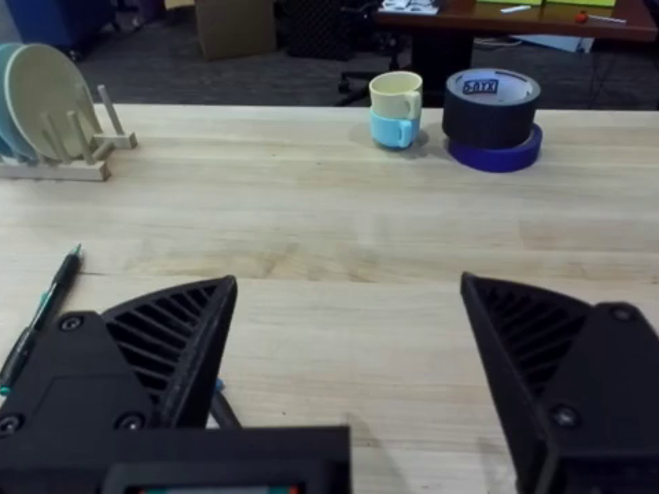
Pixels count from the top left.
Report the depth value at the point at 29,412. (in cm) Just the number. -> 11.4
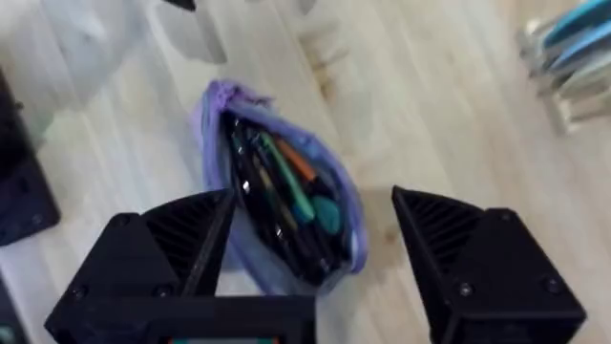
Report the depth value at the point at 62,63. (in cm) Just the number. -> 35.0
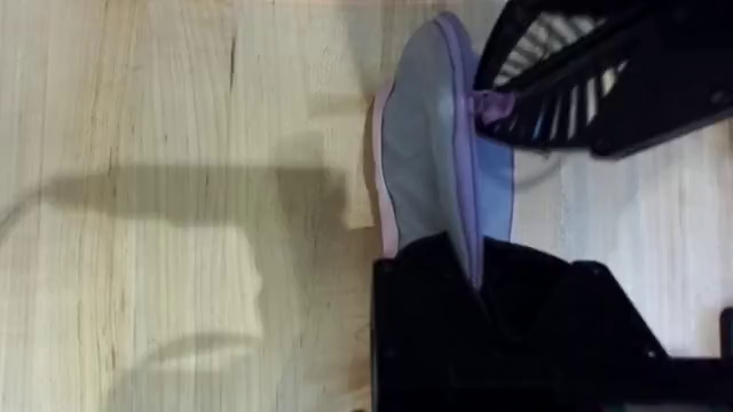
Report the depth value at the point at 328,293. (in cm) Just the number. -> 25.2
